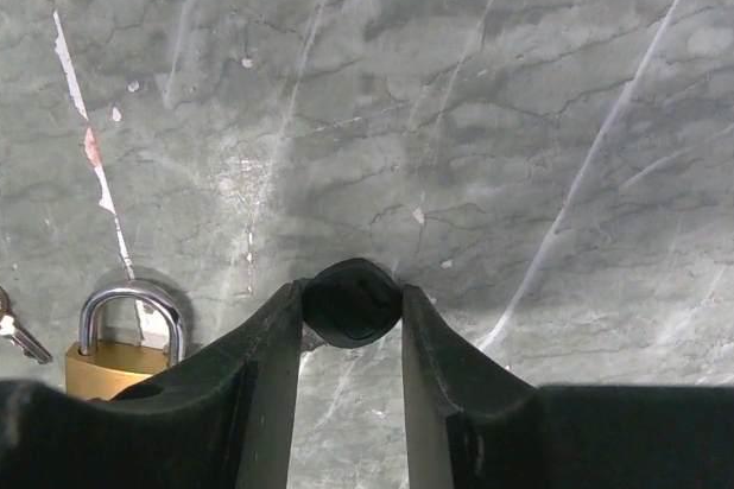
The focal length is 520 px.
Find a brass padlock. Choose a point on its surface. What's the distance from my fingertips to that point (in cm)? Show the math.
Where the fingertips would meet: pixel (351, 295), depth ≈ 14.9 cm
Brass padlock: pixel (108, 366), depth ≈ 15.2 cm
Ahead = object depth - fingertip depth = 15.2 - 14.9 = 0.3 cm
Right of the fingertips ≈ -7.2 cm
Down from the fingertips ≈ 2.2 cm
Straight-line distance = sqrt(ahead^2 + right^2 + down^2) = sqrt(0.3^2 + (-7.2)^2 + 2.2^2) = 7.5 cm
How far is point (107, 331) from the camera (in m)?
0.159
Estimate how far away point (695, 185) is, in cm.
13.7
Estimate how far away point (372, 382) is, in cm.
16.8
